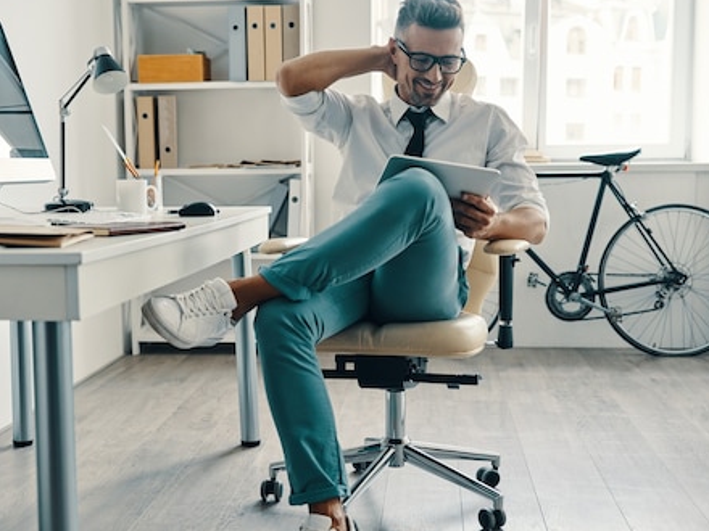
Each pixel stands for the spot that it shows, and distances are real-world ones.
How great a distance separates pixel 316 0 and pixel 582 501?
101 inches

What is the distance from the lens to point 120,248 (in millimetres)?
1495

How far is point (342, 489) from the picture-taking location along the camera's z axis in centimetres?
186

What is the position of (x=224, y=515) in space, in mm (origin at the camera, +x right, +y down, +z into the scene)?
(-277, 534, 2206)

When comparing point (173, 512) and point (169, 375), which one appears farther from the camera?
point (169, 375)

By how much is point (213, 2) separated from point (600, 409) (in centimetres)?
220

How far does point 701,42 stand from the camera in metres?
4.43

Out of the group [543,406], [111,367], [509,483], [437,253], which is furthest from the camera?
[111,367]

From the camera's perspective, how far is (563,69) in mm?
4558

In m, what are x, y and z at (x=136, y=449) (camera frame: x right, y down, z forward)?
(-0.57, 0.49, 2.72)

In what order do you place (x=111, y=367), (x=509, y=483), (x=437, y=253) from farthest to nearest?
(x=111, y=367) > (x=509, y=483) > (x=437, y=253)

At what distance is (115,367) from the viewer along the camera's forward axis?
384 centimetres

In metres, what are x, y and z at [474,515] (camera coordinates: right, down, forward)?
(0.25, 0.53, 2.21)

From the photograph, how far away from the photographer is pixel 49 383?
142 cm

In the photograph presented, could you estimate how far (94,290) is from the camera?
4.65ft

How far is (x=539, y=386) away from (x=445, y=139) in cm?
135

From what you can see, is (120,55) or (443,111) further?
(120,55)

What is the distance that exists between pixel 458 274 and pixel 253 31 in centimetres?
215

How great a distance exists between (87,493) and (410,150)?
42.9 inches

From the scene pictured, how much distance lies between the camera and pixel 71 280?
136 cm

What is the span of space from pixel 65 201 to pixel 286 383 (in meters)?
0.82

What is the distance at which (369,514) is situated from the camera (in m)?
2.22
